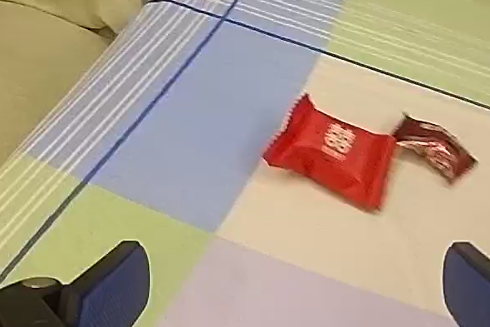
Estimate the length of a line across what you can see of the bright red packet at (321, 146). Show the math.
Real size ≈ 6.4 cm
Edge pixels: (283, 128), (388, 178)
Size in the image = sqrt((388 - 283)^2 + (178 - 128)^2) = 116 px
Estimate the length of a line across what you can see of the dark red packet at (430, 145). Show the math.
Real size ≈ 5.3 cm
Edge pixels: (396, 125), (471, 170)
Size in the image = sqrt((471 - 396)^2 + (170 - 125)^2) = 87 px
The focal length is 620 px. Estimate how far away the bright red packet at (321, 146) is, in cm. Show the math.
Distance = focal length * real size / size in the image = 620 * 6.4 / 116 = 34.2 cm
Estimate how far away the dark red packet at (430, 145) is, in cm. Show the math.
Distance = focal length * real size / size in the image = 620 * 5.3 / 87 = 37.8 cm
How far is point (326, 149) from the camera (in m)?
0.329
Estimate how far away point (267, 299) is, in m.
0.281
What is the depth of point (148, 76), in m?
0.387
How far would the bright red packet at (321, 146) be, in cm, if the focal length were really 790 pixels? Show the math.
Distance = focal length * real size / size in the image = 790 * 6.4 / 116 = 43.6 cm
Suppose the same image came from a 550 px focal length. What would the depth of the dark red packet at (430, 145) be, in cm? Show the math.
Distance = focal length * real size / size in the image = 550 * 5.3 / 87 = 33.5 cm
